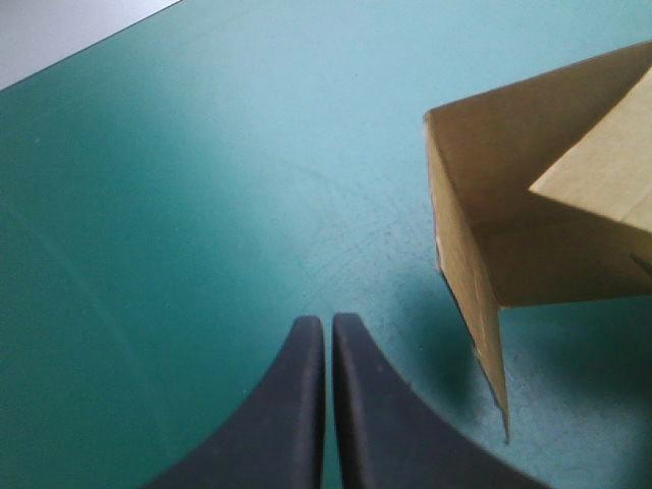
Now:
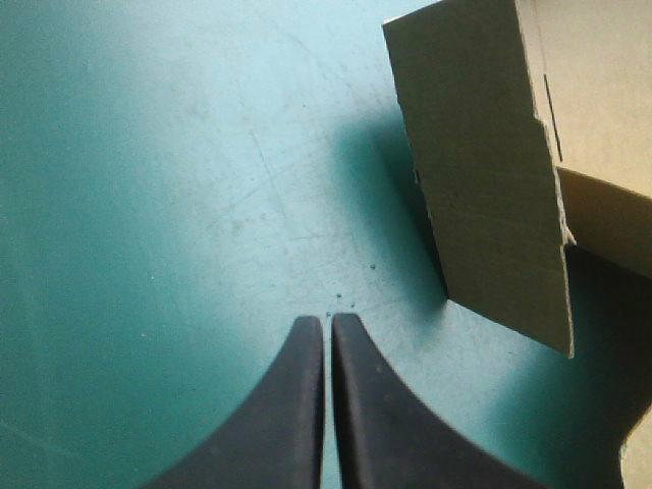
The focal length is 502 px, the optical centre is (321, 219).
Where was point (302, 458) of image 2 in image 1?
on the gripper
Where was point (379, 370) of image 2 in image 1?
on the gripper
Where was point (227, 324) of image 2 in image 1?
hidden
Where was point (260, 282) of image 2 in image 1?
hidden
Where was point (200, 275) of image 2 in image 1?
hidden
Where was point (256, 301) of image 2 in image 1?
hidden
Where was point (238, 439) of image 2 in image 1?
on the gripper
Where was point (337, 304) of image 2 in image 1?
hidden
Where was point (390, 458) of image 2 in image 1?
on the gripper
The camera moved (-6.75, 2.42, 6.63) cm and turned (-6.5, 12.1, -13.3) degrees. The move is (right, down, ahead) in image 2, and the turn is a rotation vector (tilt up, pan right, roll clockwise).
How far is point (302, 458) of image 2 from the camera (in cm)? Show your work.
Match in image 1: it moves with the camera, so can't triangulate
Estimated depth ~ 6.4 cm
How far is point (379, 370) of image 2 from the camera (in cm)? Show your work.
Match in image 1: it moves with the camera, so can't triangulate
Estimated depth ~ 9.0 cm
